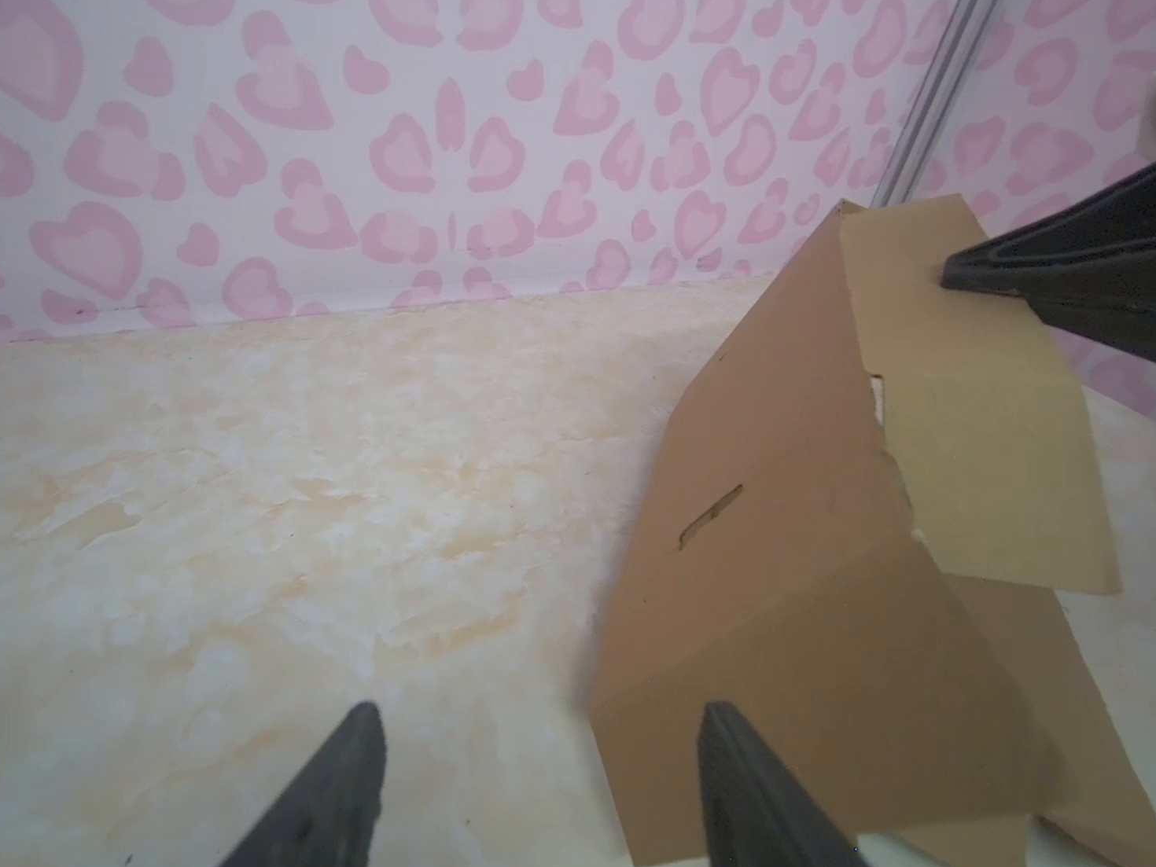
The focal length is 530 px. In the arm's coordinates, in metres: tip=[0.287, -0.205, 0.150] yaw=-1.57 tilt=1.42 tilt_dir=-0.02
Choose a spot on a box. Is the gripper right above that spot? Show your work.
Box: at (808, 570)
Where the gripper would land: below the image
Error right in the image ≈ 0.071 m
Error up in the image ≈ 0.045 m
Image right, in the arm's axes = (cos(yaw), sin(yaw)) = (cos(-1.57), sin(-1.57)) = (0.001, -1.000)
Image up, in the arm's axes = (-sin(yaw), cos(yaw)) = (1.000, 0.001)
Move = error right * image right + error up * image up = 0.071 * (0.001, -1.000) + 0.045 * (1.000, 0.001) = (0.045, -0.071) m
Target = tip + move = (0.287, -0.205) + (0.045, -0.071) = (0.332, -0.276) m
Length of the move = sqrt(0.045^2 + (-0.071)^2) = 0.084 m
Lined up (within 0.02 m)? 0.084 >= 0.02, so no
